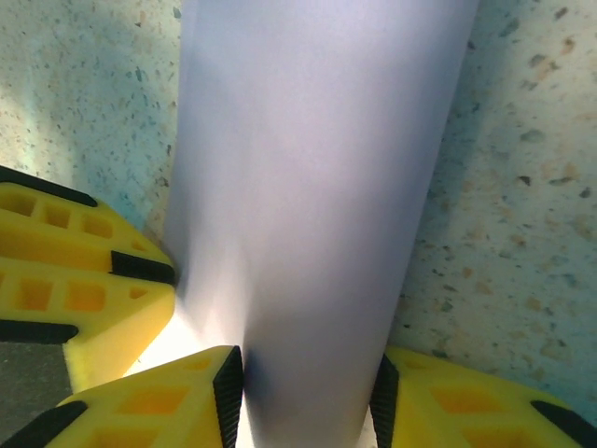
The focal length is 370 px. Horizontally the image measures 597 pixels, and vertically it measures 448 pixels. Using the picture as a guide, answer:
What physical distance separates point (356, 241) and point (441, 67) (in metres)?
0.04

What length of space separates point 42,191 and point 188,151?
0.165ft

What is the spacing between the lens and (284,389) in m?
0.09

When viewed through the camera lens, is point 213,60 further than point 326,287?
Yes

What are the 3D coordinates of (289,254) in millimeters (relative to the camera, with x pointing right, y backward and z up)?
(-2, -85, -6)

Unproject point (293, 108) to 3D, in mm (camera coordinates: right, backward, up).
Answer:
(-1, -82, 27)

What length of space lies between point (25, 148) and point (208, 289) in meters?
0.14

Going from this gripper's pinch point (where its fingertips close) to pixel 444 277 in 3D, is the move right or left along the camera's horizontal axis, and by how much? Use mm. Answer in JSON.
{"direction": "right", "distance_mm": 31}

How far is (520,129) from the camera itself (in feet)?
0.23

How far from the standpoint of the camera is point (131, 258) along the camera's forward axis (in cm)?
11.9

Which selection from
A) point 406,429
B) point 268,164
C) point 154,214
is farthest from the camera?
point 154,214

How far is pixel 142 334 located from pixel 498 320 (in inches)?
3.88

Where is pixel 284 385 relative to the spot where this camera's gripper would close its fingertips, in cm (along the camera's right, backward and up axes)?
(-0.5, 0.4, -0.4)

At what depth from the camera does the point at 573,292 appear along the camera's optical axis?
0.225ft

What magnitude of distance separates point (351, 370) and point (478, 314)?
0.03 meters

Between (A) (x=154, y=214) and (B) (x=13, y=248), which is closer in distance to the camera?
(B) (x=13, y=248)

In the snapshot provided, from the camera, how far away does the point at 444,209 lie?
7.9 centimetres

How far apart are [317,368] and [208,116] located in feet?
0.25

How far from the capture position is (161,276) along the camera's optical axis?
12.6 centimetres

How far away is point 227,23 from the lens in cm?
9.7

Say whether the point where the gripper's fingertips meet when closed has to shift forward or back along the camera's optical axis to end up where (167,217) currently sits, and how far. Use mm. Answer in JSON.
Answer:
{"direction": "forward", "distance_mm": 37}

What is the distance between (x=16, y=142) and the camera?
0.623ft

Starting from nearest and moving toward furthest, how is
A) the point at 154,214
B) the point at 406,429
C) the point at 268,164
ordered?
the point at 406,429 → the point at 268,164 → the point at 154,214

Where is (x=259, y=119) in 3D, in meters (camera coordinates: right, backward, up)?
(-0.010, -0.092, 0.027)

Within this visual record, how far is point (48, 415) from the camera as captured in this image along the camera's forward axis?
0.06m

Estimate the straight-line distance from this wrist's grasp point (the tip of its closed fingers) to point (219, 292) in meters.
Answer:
0.04

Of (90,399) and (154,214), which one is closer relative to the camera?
(90,399)
